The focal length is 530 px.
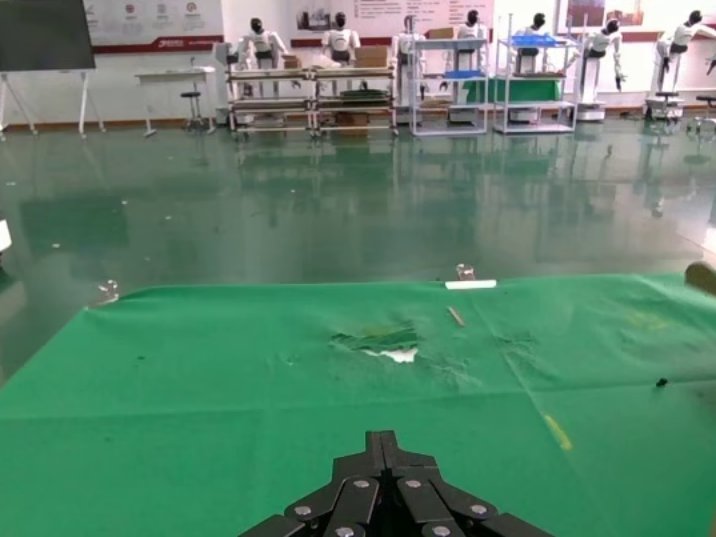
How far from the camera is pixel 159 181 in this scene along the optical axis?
384.2 cm

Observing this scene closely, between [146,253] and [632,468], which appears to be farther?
[146,253]

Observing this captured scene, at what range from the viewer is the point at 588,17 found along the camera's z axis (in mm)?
5290

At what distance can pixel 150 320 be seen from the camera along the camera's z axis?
681 millimetres

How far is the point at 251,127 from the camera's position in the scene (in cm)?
515.9

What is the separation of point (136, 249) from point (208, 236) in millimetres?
376

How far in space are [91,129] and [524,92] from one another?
14.746ft

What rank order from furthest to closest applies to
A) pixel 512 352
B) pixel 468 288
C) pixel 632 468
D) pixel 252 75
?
pixel 252 75, pixel 468 288, pixel 512 352, pixel 632 468

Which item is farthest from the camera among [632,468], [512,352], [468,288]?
[468,288]

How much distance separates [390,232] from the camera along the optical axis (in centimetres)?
284.5

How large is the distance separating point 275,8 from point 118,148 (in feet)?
6.87

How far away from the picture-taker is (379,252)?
2.62 m

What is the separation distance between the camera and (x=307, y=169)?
410.9 centimetres

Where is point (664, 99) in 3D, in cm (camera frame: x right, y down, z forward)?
(321.8, -177.7, 537.8)

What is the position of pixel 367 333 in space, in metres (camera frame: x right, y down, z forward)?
(0.011, 0.078, 0.633)

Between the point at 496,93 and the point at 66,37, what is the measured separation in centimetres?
429.6

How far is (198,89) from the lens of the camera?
5335 millimetres

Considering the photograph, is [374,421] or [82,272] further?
[82,272]

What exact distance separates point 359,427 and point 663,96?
6.18 metres

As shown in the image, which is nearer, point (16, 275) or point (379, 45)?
point (16, 275)

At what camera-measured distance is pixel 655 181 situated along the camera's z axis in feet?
11.69

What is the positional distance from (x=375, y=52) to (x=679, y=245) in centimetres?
342.2

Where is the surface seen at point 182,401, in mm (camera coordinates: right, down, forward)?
(-175, 132, 522)
